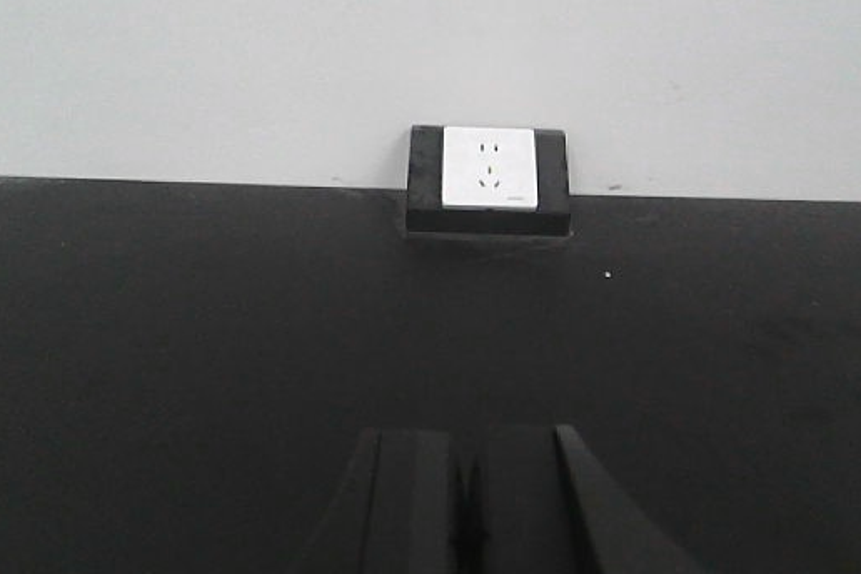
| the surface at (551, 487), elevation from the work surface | 27.6 cm |
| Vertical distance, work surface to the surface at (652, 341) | 0.0 cm |
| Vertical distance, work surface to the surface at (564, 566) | 27.8 cm |
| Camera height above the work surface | 35.1 cm |
